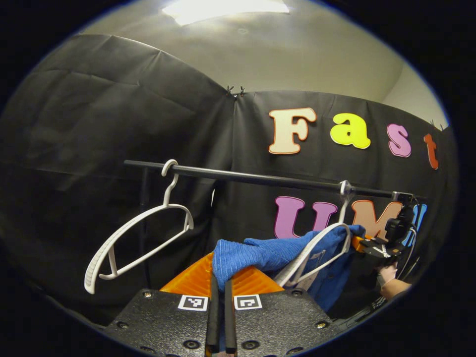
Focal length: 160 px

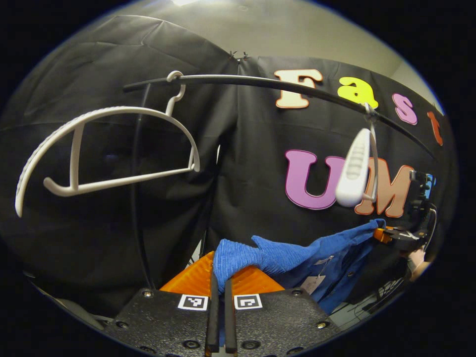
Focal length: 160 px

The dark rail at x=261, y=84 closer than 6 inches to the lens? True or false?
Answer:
False
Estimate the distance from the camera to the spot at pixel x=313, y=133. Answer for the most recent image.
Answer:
Around 26.6 inches
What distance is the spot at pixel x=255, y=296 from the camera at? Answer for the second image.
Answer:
Around 2.5 inches
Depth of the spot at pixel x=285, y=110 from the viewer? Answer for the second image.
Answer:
Around 29.3 inches
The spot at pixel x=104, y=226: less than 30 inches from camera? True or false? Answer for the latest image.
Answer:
True
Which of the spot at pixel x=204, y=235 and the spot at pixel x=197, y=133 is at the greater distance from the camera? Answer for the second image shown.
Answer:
The spot at pixel x=204, y=235
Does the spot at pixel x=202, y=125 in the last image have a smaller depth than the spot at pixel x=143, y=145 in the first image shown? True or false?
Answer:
False
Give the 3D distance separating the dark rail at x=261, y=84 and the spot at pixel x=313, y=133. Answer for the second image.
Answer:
Around 23.1 inches
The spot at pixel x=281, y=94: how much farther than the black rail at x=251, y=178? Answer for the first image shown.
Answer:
Around 25.6 inches
